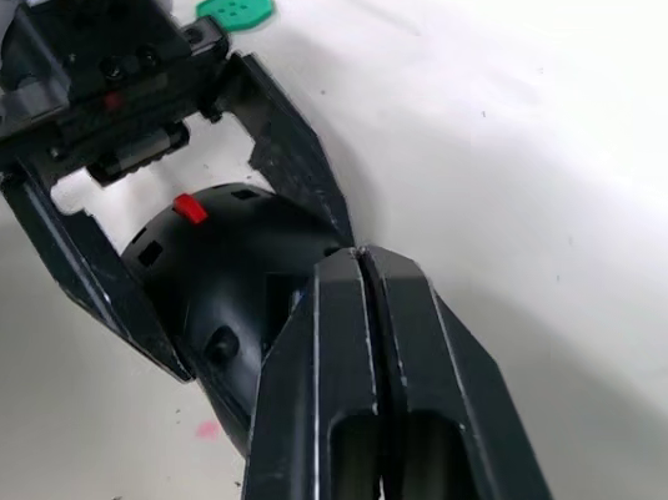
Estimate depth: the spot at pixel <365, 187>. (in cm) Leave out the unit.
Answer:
20.7
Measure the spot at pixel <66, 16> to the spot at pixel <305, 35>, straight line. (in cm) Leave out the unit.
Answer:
18.6
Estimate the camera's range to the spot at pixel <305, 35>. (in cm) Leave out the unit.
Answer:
28.9
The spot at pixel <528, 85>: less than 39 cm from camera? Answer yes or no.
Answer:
yes
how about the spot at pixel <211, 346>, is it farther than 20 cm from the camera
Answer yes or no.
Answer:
no
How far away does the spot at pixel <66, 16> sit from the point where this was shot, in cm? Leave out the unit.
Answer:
12.5
